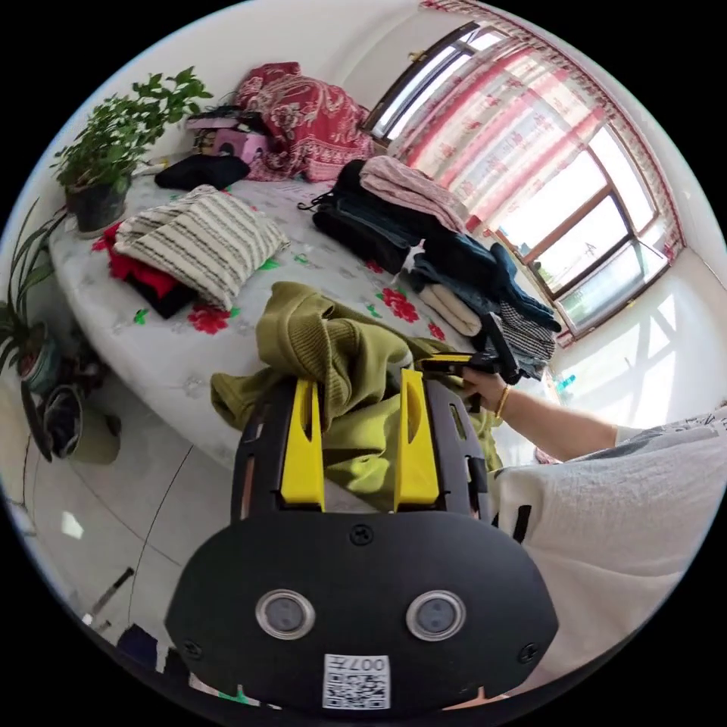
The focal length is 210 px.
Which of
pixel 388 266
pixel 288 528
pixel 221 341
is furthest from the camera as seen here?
pixel 388 266

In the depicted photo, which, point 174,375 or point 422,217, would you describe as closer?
point 174,375

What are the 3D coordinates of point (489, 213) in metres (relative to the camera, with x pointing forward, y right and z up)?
(1.164, 0.918, 1.155)

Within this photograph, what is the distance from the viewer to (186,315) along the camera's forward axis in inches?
10.52

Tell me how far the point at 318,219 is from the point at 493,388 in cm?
66.6

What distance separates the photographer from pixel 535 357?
0.63 m

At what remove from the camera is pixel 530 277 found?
1.47 m

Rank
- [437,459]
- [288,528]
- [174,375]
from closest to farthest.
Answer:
[288,528]
[437,459]
[174,375]

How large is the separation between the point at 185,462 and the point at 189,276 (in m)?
0.26

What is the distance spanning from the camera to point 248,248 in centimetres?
29.4

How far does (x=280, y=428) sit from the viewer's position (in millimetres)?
81

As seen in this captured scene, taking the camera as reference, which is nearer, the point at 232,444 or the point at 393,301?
the point at 232,444

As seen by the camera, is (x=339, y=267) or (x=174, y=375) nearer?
(x=174, y=375)

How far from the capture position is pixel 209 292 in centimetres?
25.8

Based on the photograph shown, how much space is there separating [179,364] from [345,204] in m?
0.61

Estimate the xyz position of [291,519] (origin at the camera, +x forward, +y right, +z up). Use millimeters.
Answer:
(48, -21, -41)

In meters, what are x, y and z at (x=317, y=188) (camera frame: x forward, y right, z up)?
(0.792, -0.232, 0.867)

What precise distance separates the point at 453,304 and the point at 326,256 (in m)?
0.42

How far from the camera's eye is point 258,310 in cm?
34.9

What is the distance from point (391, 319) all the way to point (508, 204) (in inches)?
60.05

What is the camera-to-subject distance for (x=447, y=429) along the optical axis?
8.4 cm

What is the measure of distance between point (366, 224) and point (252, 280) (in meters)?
0.41

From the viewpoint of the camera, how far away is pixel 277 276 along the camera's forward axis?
1.340 feet
